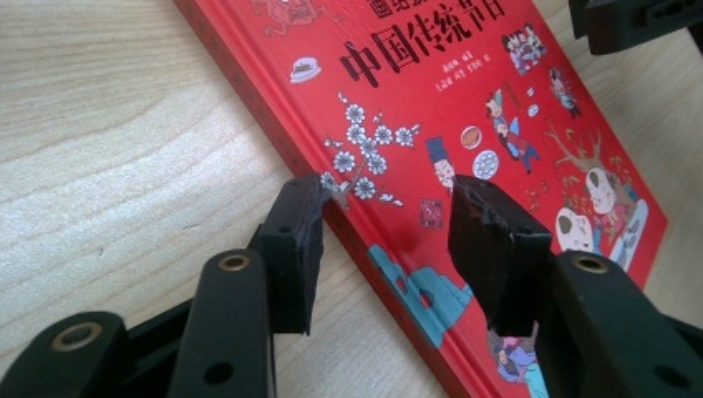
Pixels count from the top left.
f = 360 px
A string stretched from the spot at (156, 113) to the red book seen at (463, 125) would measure 106 mm.
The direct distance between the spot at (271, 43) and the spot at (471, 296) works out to 100 mm.
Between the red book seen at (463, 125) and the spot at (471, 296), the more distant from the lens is the red book seen at (463, 125).
